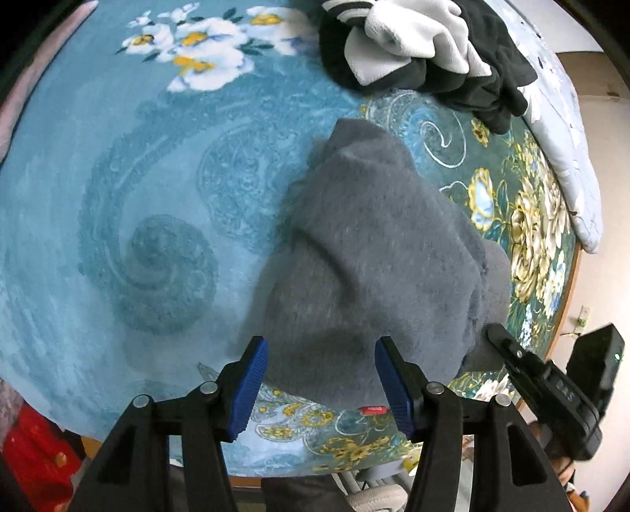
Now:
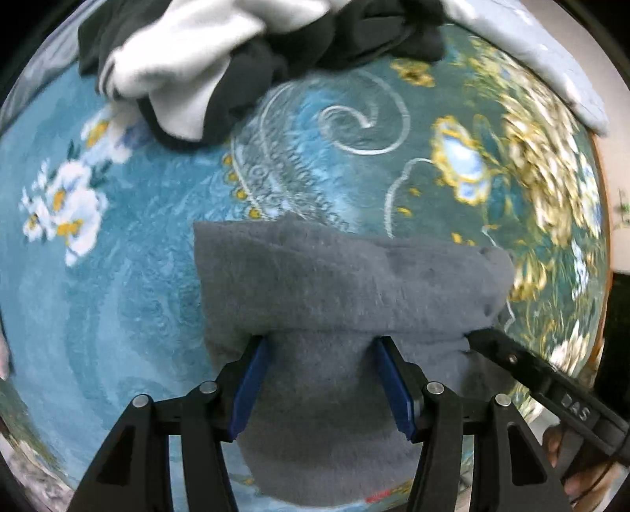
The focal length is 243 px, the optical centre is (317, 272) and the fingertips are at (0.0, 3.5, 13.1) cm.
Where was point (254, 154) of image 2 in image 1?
[381, 117]
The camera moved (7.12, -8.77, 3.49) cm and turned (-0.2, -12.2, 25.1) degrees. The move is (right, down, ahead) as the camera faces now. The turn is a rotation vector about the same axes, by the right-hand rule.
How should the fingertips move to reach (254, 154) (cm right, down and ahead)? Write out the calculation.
Same point in image 1: (381, 117)
Lens distortion: significant, but it mostly cancels in the depth
Without the rotation = (381, 117) rotated by (0.2, 12.2, -25.1) degrees = (360, 83)
Shift in x = 360 − 254 = 106 px
Pixels from centre = 360 − 317 = 43 px
Depth = (focal length × move right − pixels from centre × move ahead) / shift = (243 × 7.12 − 43 × 3.49) / 106 = (1730.16 − 150.07) / 106 = 1580.09 / 106 = 14.9 cm
Right of the camera ≈ -4.3 cm
Down from the camera ≈ -8.2 cm
From the fingertips = (right, down, depth) − fingertips = (-4.3, -8.2, 14.9) − (0.0, 3.5, 13.1) = (-4.3, -11.7, 1.8) cm
Between the fingers? no
